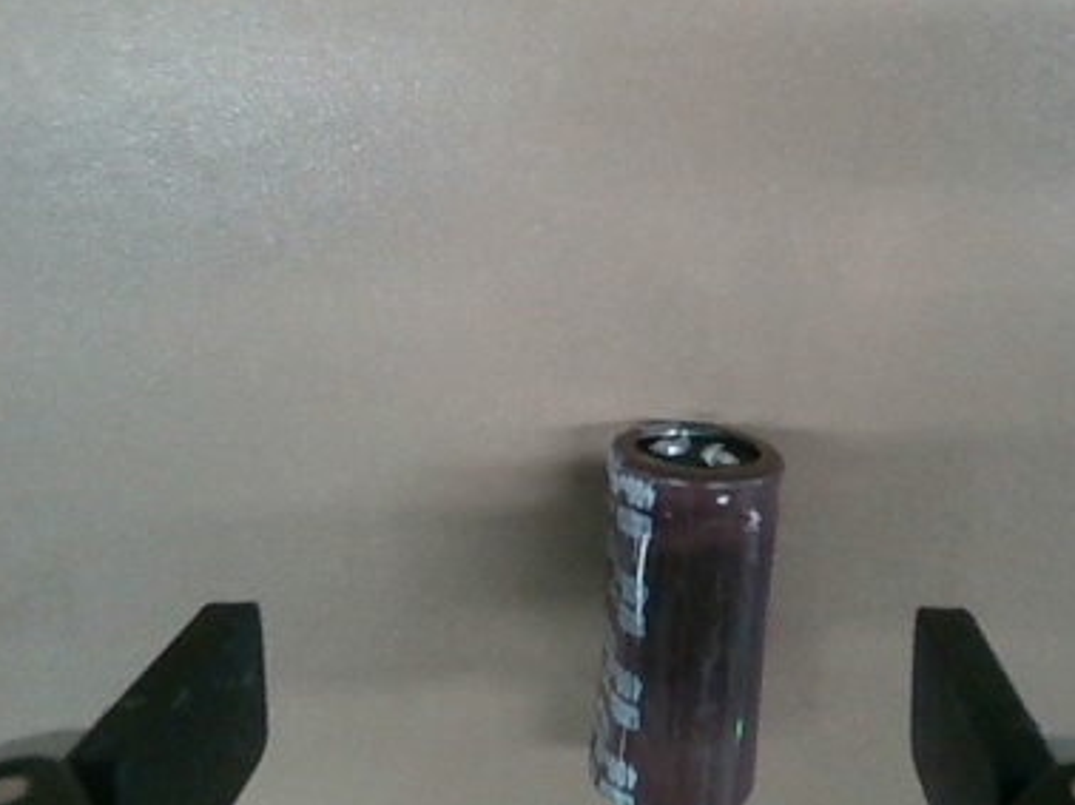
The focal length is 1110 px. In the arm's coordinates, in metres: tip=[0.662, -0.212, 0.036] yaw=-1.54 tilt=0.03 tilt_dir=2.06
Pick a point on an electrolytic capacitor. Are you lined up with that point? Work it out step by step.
Electrolytic capacitor: pixel (686, 624)
Going straight down, the gripper lands at: (598, 614)
Offset right in the image ≈ 0.014 m
Offset up in the image ≈ 0.001 m
Image right, in the arm's axes = (cos(yaw), sin(yaw)) = (cos(-1.54), sin(-1.54)) = (0.031, -1.000)
Image up, in the arm's axes = (-sin(yaw), cos(yaw)) = (1.000, 0.031)
Move = offset right × image right + offset up × image up = 0.014 × (0.031, -1.000) + 0.001 × (1.000, 0.031) = (0.001, -0.014) m
New position = tip + move = (0.662, -0.212) + (0.001, -0.014) = (0.663, -0.226) m
Length of the move = √(0.001² + (-0.014)²) = 0.014 m
Lined up (within 0.02 m)? 0.014 < 0.02, so yes
